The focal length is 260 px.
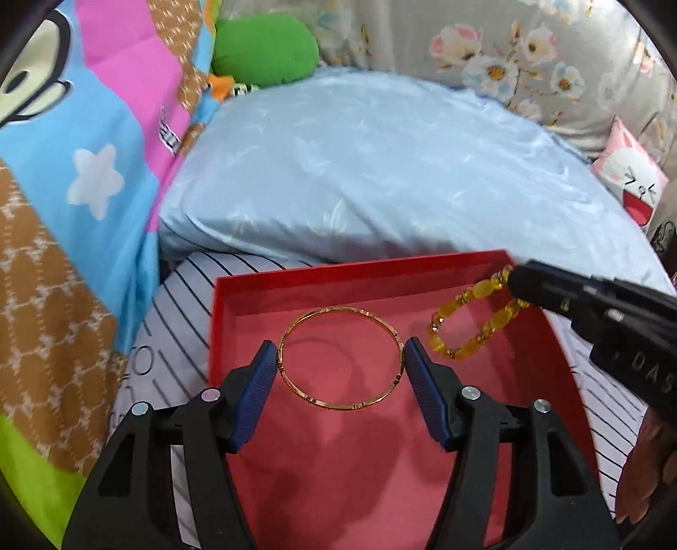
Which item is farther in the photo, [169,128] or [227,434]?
[169,128]

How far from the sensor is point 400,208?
0.767 ft

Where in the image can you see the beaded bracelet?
(473, 321)

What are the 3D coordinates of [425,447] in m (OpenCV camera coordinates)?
(0.060, 0.117, 0.142)

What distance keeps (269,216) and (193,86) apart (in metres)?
0.290

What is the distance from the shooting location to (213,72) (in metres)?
0.462

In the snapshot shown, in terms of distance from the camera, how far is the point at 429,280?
8.05 inches

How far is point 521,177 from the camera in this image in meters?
0.337

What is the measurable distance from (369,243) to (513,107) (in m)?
1.006

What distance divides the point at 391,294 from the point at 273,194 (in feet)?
0.462

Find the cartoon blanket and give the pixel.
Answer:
[63,211]

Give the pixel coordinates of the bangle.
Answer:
(338, 360)

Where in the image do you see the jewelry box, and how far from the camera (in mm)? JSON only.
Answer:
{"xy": [444, 264], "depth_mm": 193}

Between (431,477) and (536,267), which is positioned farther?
(431,477)

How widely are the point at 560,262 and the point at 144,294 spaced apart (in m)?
0.452

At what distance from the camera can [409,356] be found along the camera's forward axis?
0.110m

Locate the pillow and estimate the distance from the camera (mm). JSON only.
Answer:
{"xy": [381, 169], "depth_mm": 278}

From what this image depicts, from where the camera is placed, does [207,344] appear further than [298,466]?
Yes

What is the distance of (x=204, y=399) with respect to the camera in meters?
0.069

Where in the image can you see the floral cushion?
(528, 76)

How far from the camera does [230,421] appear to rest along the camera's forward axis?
0.213 ft

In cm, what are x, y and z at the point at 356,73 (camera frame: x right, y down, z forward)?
(6.0, -64.5, 65.1)

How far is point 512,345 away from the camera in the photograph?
0.188 meters
